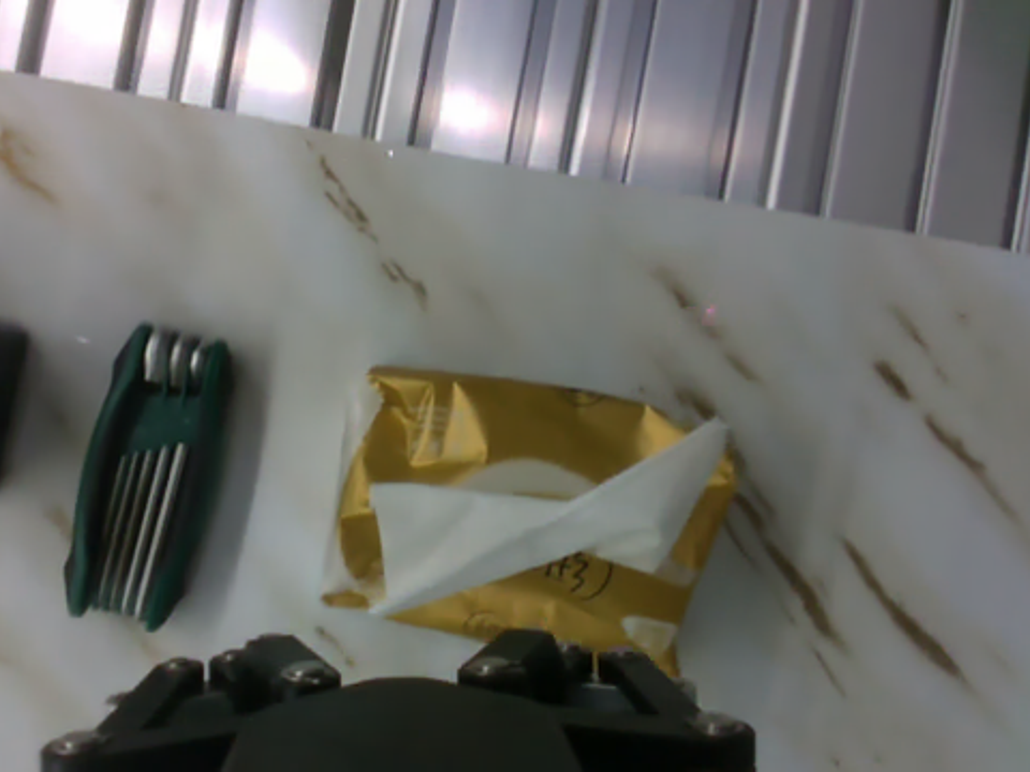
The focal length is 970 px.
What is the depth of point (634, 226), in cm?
38.3
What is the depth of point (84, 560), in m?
0.355
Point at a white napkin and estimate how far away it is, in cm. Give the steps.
Pixel: (464, 537)
Edge pixels: (382, 553), (703, 492)
Apparent span = sqrt((703 - 382)**2 + (553 - 492)**2) = 327 px
Real span ~ 10.0 cm
Depth = focal length * real span / apparent span = 970 * 10.0 / 327 = 29.7 cm
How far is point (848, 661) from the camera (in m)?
0.378
